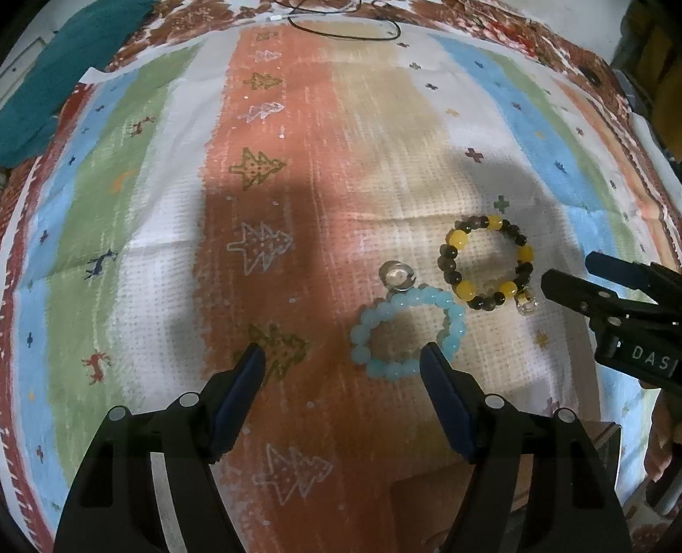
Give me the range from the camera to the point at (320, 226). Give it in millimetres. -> It's roughly 172 millimetres from the lens.
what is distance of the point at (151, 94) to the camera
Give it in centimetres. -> About 21.6 centimetres from the camera.
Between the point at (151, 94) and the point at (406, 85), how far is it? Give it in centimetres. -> Straight line: 30.7 centimetres.
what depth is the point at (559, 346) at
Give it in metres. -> Somewhere near 0.156 metres.
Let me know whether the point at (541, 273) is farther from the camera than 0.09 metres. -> yes
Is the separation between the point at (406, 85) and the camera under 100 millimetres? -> no
